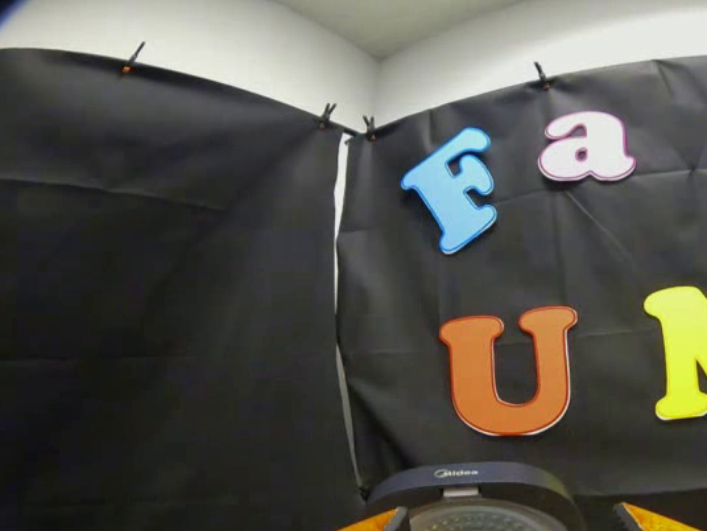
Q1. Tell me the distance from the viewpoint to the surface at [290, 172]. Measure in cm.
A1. Close to 111.3 cm.

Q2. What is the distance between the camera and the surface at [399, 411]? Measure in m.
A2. Somewhere near 0.924 m.

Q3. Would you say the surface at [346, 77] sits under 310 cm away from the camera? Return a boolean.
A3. True

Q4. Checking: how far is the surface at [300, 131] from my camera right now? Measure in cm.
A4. 116.0 cm.

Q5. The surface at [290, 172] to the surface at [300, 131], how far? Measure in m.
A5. Roughly 0.155 m.

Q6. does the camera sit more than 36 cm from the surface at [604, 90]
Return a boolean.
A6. True

